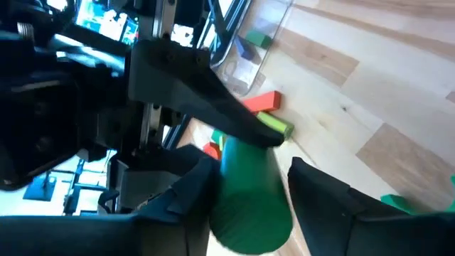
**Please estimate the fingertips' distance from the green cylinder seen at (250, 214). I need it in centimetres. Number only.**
3.3

